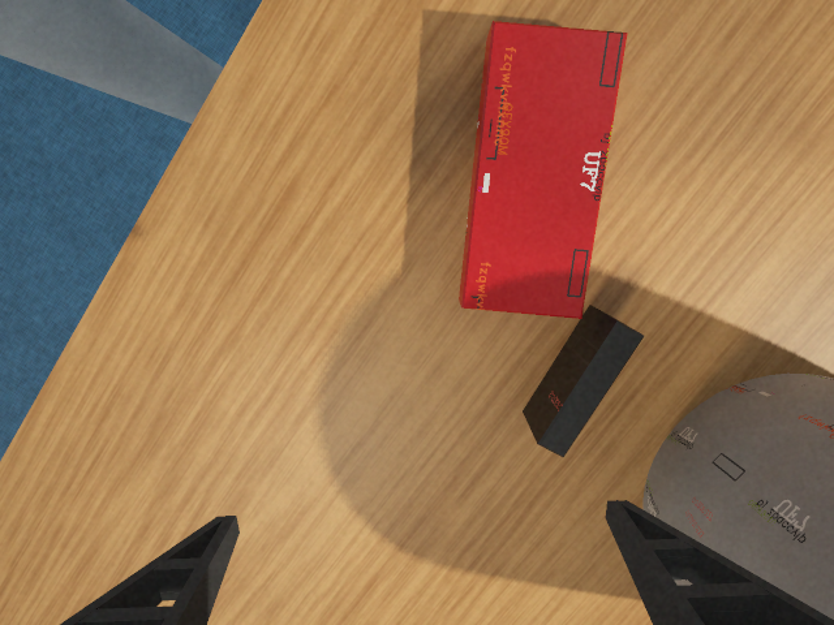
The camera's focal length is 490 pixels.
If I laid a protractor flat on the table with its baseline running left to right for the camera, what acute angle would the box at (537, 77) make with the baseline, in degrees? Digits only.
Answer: 85
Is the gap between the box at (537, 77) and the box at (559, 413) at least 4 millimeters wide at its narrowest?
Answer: yes
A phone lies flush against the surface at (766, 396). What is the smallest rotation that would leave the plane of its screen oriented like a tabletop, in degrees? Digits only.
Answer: 83
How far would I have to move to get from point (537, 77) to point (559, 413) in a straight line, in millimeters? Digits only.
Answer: 115
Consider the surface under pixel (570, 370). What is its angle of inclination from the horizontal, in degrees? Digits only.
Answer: 90
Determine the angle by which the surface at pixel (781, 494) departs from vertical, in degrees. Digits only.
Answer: 2
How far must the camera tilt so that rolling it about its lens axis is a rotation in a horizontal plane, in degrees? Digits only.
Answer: 12
